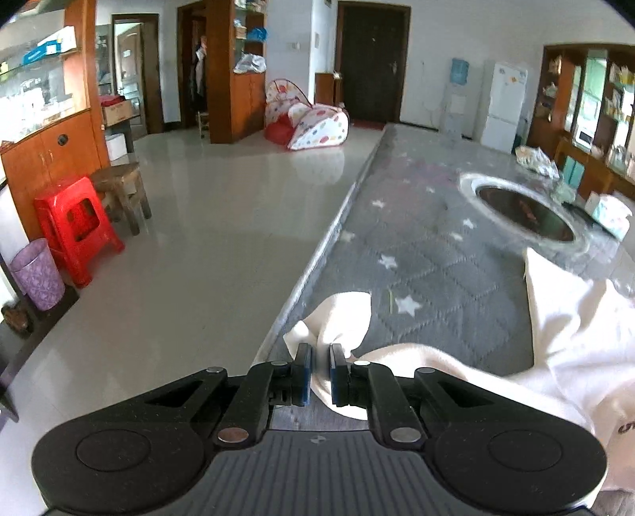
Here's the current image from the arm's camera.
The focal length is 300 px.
Estimate how far from the lens the tiled floor at [198, 238] is. Give it in m. No need to be exact. Number only. Don't guess: give "none" if it isn't shown. 1.5
Checking: how far is pixel [97, 146] from my camera right now (m)? No need to be exact. Number only. 1.3
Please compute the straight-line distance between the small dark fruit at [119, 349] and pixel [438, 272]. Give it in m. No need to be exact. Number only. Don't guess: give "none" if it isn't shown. none
